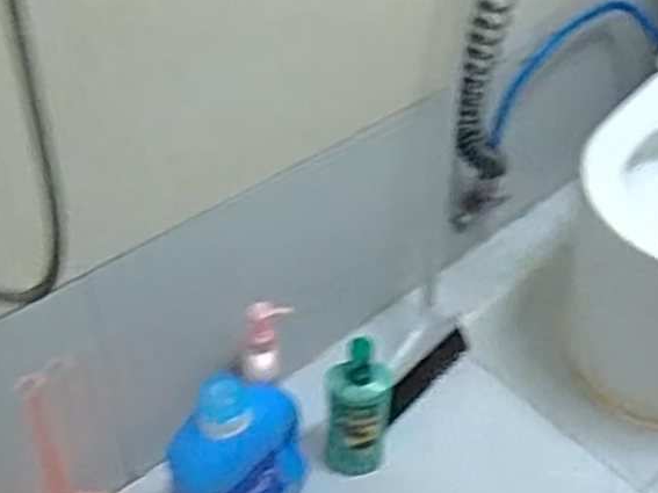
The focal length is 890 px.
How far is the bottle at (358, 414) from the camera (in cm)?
127.2
